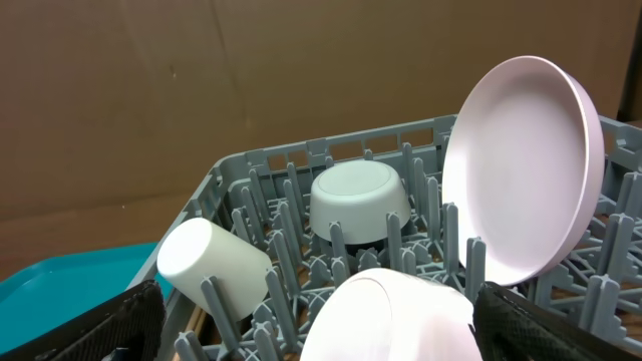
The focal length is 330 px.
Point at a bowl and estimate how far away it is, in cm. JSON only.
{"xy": [357, 194], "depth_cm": 32.0}
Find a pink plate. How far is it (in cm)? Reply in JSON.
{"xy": [525, 164], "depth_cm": 26.9}
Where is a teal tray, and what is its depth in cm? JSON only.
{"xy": [67, 284], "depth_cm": 43.8}
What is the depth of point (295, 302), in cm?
32.1
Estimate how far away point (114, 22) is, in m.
0.521
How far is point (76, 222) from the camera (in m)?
0.631
